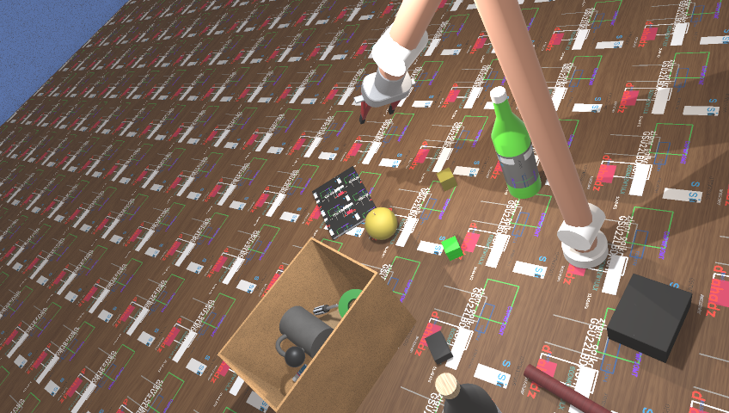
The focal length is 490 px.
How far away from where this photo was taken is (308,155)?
1.594 metres

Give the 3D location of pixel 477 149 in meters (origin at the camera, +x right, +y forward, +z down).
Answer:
(0.302, 1.300, -0.153)

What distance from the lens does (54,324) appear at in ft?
5.313

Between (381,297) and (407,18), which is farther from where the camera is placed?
(381,297)

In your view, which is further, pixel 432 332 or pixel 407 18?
pixel 432 332

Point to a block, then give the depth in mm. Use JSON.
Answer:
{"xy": [452, 248], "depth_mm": 1105}

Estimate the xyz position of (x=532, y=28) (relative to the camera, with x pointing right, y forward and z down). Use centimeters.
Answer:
(51.8, 150.3, -54.7)

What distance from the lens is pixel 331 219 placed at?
1.358 meters

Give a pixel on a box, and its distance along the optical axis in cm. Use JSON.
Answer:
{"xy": [649, 317], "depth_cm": 83.6}

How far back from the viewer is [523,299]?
100.0cm

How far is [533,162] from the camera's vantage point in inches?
42.33

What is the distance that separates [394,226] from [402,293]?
17.2 cm

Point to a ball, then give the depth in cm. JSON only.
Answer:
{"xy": [295, 356], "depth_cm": 92.7}

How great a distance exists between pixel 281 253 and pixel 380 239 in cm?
31.7

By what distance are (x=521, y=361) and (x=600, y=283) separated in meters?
0.220

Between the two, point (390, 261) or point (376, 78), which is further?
point (390, 261)

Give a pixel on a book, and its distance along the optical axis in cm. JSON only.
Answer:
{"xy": [343, 202], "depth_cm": 137.9}

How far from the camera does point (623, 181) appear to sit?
1065 mm

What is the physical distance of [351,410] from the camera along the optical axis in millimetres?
994

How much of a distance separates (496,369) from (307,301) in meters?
0.424

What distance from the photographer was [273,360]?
107.3 centimetres
